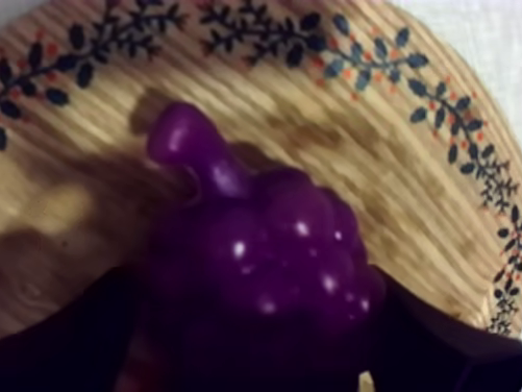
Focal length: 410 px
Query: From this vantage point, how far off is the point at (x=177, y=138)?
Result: around 0.091 metres
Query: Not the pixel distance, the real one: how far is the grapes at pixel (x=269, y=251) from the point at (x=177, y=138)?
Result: around 0.034 metres
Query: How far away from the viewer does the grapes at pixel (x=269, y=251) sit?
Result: around 0.092 metres
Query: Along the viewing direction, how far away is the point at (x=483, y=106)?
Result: around 0.145 metres
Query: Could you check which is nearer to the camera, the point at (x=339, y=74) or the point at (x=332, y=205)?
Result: the point at (x=332, y=205)
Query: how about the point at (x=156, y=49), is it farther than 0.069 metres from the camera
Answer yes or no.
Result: yes
